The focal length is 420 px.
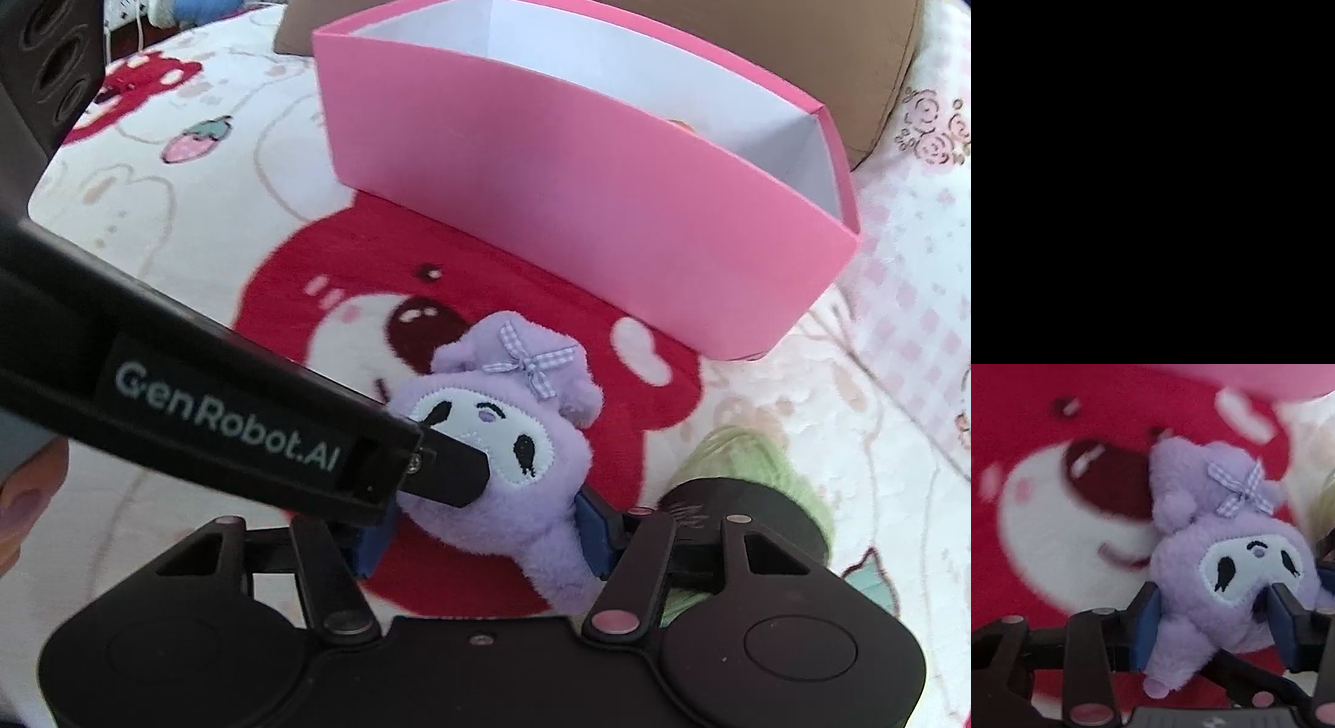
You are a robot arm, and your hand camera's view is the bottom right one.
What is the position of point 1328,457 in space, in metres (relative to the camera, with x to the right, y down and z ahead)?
(0.123, -0.061, 0.273)

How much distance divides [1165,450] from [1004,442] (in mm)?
71

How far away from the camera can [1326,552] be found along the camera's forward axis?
0.223 metres

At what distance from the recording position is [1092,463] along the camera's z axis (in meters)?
0.186

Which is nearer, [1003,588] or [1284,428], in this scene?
[1003,588]

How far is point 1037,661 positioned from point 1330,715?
0.068m

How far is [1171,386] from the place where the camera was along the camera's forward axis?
22.4 centimetres

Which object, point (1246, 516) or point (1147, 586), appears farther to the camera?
point (1246, 516)

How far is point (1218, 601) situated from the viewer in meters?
0.149

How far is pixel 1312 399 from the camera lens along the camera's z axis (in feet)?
0.940

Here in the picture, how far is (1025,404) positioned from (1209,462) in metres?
0.089

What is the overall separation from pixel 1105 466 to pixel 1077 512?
2.7 centimetres

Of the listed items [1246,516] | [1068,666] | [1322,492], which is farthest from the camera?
[1322,492]

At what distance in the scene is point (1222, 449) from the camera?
0.601 ft

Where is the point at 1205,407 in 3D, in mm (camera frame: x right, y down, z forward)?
(29, -80, 231)

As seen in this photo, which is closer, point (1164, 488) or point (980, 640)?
point (980, 640)

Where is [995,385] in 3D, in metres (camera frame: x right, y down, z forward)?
(-0.076, -0.072, 0.175)

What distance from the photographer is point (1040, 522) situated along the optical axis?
0.168 meters

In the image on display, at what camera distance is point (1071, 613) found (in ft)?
0.536

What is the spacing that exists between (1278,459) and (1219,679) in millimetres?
152

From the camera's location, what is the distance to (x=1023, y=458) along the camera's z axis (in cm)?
17.2

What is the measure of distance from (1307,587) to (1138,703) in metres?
0.088

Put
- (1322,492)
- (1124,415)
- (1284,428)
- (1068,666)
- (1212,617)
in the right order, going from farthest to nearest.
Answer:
(1284,428), (1322,492), (1124,415), (1212,617), (1068,666)
